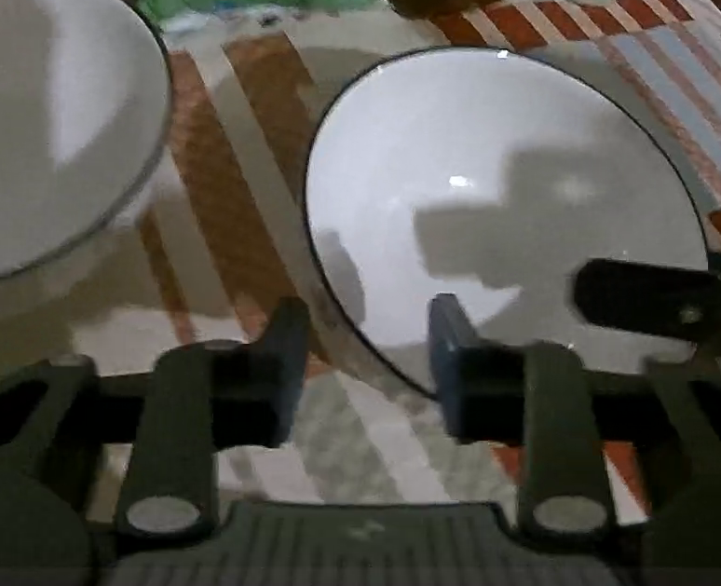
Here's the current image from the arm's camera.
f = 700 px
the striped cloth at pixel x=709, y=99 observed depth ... 33 centimetres
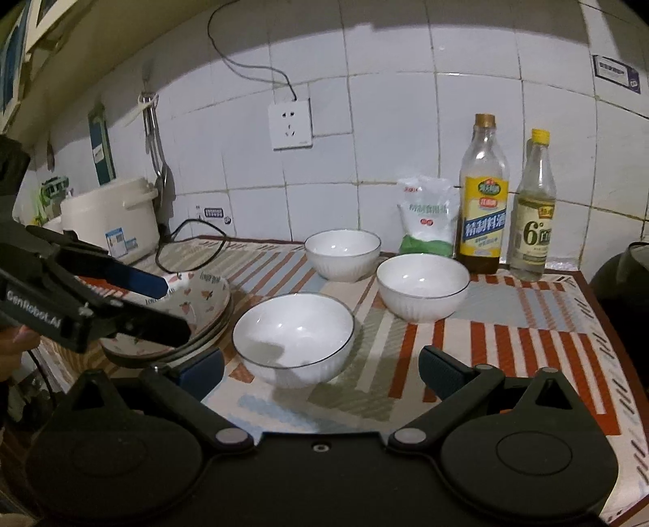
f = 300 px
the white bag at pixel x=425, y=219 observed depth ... 49 centimetres
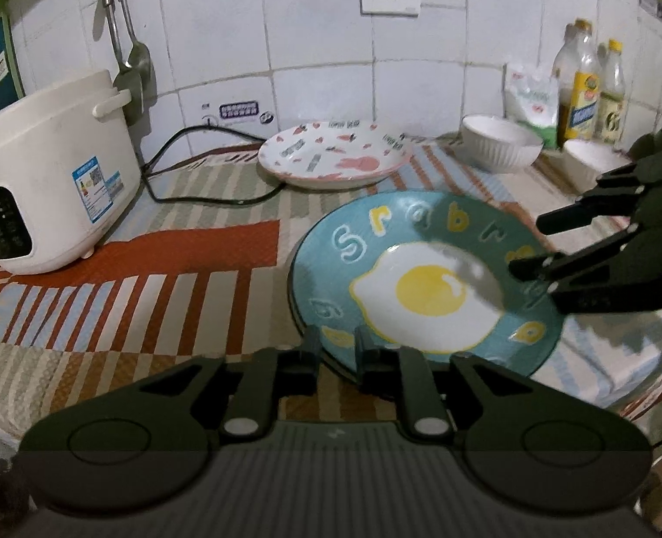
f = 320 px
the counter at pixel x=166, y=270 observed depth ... 29 centimetres
